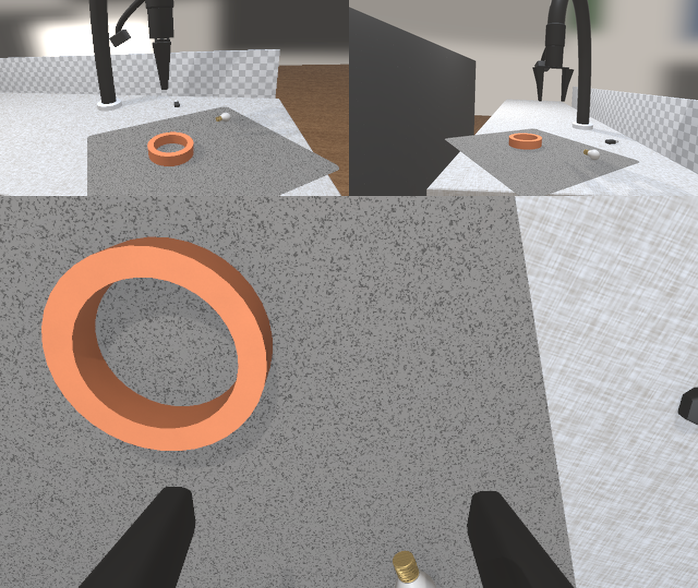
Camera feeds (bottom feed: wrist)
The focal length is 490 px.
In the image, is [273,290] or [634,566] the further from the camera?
[634,566]

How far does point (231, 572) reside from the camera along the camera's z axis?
0.322 metres

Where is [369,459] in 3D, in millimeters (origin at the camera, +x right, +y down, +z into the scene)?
(12, 40, 286)

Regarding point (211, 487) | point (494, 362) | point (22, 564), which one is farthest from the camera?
point (22, 564)

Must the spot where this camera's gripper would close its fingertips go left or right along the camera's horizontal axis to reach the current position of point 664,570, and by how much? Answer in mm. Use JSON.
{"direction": "right", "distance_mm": 216}

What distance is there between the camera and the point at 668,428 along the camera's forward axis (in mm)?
280

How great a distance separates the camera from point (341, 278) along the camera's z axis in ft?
0.784

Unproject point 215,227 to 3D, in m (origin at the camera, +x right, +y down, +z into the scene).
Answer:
(-0.062, -0.076, 0.227)

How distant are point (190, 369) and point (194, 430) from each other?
0.111 feet

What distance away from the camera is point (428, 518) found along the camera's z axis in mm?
305

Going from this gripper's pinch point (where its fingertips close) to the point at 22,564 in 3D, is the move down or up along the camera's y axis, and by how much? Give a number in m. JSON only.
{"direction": "down", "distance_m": 0.080}

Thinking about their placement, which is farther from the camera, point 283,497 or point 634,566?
point 634,566

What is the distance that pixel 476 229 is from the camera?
23.0 cm

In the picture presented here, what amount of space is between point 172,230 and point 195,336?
0.170 ft

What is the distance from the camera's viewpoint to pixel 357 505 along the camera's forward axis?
30.0cm

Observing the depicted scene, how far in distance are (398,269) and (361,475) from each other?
0.123 metres

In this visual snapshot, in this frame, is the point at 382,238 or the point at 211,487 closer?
the point at 382,238

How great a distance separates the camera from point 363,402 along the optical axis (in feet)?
0.882

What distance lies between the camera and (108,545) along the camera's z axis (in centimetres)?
31.0

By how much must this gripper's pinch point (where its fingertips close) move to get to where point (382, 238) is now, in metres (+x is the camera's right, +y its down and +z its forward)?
(0.020, -0.103, 0.101)

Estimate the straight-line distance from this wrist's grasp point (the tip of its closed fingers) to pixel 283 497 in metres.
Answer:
0.174

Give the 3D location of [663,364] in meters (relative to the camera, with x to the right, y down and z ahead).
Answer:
(0.168, -0.015, 0.262)

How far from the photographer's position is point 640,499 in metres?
0.302

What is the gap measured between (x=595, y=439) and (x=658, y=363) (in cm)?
5.3

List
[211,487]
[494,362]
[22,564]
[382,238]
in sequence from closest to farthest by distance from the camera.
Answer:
[382,238] → [494,362] → [211,487] → [22,564]

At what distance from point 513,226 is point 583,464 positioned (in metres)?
0.148

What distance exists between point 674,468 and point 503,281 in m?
0.163
